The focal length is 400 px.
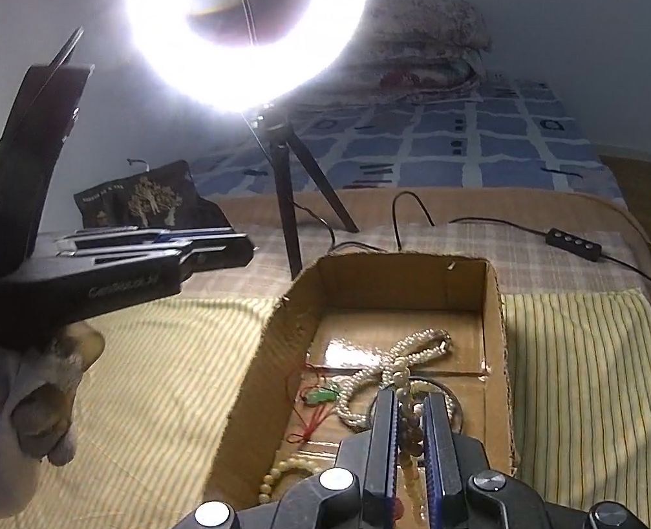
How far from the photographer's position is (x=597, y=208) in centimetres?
46.9

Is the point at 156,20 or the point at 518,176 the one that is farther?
the point at 518,176

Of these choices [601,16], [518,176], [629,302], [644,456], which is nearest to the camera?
[644,456]

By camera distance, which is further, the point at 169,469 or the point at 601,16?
the point at 601,16

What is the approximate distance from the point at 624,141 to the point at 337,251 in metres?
1.556

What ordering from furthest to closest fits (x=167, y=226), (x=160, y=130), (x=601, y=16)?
(x=601, y=16)
(x=160, y=130)
(x=167, y=226)

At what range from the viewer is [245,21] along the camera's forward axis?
1.173 ft

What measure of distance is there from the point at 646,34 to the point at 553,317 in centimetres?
154.9

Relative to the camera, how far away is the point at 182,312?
1.501ft

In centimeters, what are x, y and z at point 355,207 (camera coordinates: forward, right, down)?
(57.7, 4.2, -8.3)

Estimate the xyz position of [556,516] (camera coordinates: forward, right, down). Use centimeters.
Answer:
(5.4, 4.1, 4.7)

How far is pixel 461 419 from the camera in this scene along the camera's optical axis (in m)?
0.265

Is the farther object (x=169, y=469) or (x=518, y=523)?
(x=169, y=469)

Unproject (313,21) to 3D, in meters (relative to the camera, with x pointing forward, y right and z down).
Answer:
(0.336, -0.023, -0.235)

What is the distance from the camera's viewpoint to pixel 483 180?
0.608 metres

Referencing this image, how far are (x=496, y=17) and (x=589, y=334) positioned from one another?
142.7 cm

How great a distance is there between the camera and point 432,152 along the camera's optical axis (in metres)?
0.750

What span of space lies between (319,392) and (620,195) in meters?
0.556

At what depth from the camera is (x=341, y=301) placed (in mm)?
391

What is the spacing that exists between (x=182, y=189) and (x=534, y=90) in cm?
118.5

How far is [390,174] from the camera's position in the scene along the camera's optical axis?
27.13 inches

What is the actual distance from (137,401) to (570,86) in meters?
1.699

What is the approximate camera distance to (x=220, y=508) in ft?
0.209
